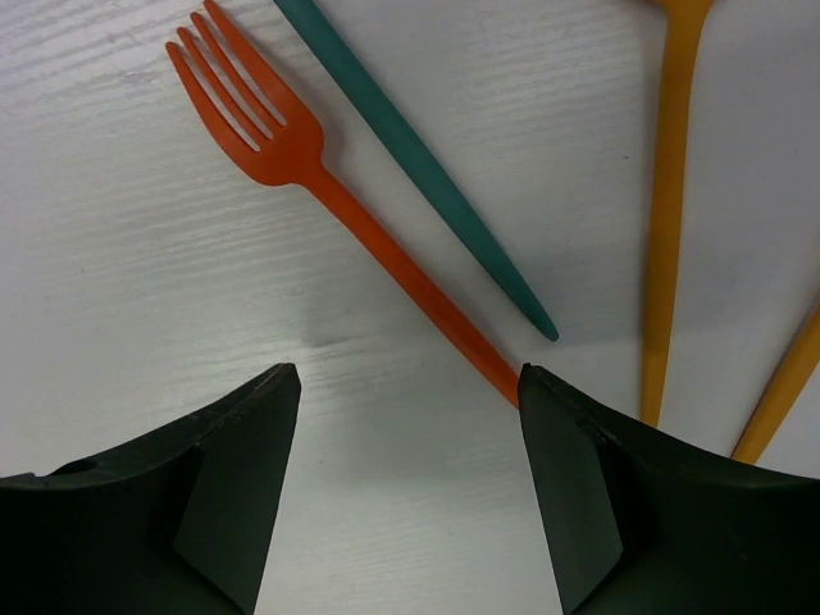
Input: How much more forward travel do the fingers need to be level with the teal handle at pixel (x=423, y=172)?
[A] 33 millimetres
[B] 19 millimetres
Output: A
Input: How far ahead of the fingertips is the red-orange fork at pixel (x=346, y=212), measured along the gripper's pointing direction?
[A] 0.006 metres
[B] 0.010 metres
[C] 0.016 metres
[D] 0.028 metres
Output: D
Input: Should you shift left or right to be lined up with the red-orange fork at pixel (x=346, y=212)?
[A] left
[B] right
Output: A
